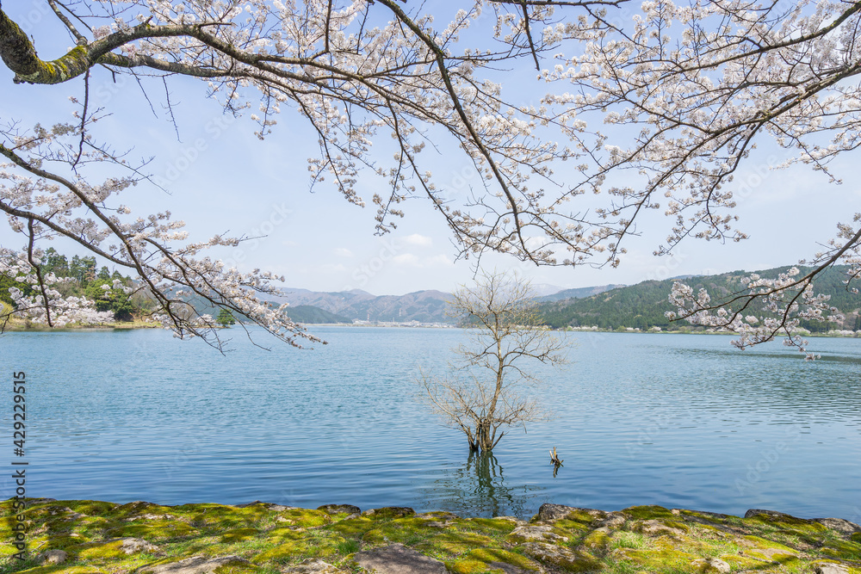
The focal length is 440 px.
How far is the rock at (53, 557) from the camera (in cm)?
500.8
